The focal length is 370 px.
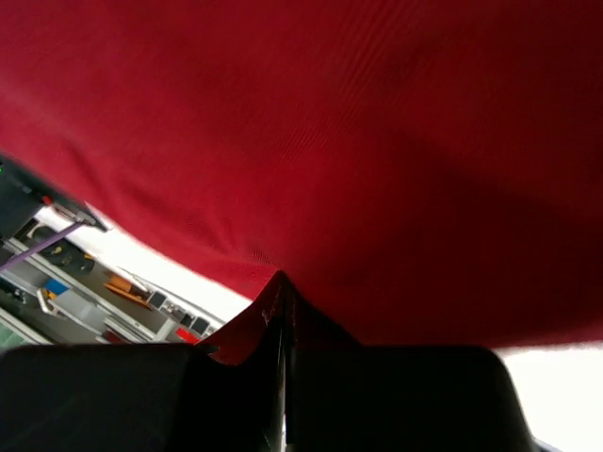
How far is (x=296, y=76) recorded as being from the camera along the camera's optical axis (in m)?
0.069

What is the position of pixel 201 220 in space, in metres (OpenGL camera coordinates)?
(-0.038, 0.003, -0.139)

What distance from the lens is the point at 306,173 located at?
3.48 inches

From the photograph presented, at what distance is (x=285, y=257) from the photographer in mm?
118

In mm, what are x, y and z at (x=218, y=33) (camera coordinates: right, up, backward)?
(-16, 36, -68)

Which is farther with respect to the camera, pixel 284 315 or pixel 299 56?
pixel 284 315

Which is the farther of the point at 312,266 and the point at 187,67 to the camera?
the point at 312,266

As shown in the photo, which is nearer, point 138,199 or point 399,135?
point 399,135

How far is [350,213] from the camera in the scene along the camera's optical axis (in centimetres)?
8.9

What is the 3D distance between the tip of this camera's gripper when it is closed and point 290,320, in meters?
0.057

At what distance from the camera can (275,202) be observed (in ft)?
0.338

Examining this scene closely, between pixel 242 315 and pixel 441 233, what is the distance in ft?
0.173

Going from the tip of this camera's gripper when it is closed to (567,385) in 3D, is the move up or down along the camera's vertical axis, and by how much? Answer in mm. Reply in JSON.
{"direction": "down", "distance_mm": 46}

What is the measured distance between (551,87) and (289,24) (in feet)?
0.133

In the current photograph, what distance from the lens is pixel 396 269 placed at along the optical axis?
9.4cm

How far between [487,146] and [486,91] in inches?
0.40

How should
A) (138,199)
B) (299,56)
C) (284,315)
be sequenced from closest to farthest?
1. (299,56)
2. (284,315)
3. (138,199)

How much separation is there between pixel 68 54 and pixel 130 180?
5.5 centimetres

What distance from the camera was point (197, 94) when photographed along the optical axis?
0.280 ft

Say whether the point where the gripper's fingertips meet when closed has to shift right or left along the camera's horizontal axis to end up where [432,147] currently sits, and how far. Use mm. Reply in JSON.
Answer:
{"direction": "right", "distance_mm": 29}

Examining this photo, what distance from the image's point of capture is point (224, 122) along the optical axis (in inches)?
3.55

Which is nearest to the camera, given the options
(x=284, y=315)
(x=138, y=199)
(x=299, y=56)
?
(x=299, y=56)

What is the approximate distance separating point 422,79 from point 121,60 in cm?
6.9

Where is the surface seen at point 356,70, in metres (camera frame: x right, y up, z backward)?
(0.009, 0.027, -0.062)

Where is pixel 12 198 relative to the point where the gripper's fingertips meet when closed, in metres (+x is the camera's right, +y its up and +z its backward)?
(-0.285, 0.050, -0.219)

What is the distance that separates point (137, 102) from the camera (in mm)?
98

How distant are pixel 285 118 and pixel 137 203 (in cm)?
10.0
